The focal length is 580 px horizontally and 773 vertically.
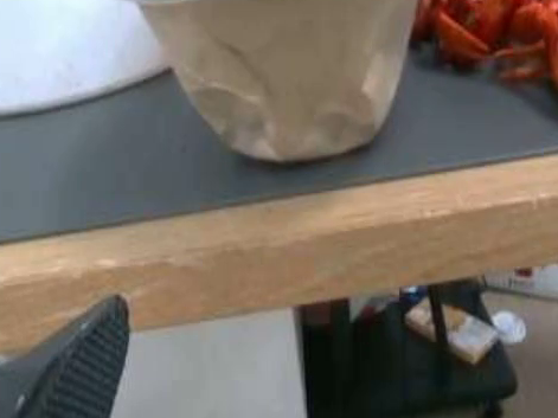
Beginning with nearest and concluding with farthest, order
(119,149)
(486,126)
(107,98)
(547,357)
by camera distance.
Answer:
(486,126)
(119,149)
(107,98)
(547,357)

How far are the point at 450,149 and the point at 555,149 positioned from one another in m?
0.037

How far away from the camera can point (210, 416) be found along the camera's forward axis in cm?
106.6

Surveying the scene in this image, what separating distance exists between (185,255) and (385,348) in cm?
111.2

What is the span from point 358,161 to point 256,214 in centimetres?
4.5

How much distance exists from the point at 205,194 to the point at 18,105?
17.3cm

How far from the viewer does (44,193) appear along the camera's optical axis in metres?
0.248

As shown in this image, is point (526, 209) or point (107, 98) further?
point (107, 98)

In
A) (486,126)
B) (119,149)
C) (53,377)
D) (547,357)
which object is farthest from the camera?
(547,357)

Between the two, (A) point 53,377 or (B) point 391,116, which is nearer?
(A) point 53,377

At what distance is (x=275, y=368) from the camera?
1036mm

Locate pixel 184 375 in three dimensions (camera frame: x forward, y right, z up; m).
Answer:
(1.043, -0.170, -0.227)

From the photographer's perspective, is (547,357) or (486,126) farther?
(547,357)

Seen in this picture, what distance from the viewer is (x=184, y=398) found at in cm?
105.6

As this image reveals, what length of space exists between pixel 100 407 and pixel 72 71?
0.257 m

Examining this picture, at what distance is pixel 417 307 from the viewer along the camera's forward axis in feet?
4.332

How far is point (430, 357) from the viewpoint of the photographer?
1.207m

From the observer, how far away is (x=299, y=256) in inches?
7.51

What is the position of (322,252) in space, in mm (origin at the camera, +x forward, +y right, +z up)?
(190, 15, -11)

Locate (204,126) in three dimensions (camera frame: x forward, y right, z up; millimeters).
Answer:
(280, -35, 30)

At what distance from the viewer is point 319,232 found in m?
0.189

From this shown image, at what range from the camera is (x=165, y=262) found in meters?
0.193

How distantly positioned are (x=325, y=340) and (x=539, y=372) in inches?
18.58
